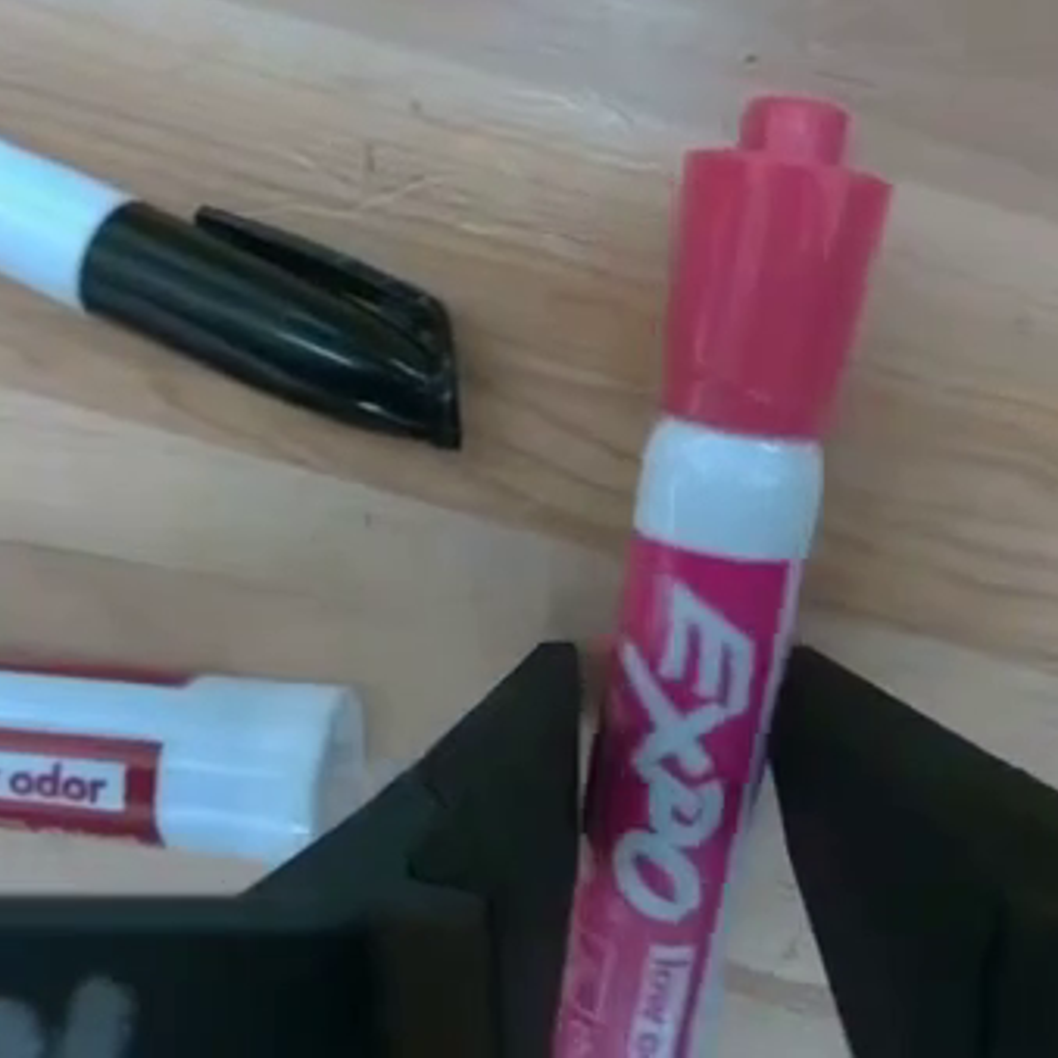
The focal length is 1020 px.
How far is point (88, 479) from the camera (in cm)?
10.9
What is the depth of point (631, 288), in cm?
10.1
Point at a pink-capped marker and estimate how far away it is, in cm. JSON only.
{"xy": [778, 210], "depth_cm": 8.3}
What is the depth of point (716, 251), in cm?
8.5
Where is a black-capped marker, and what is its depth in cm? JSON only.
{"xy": [251, 298], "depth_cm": 9.5}
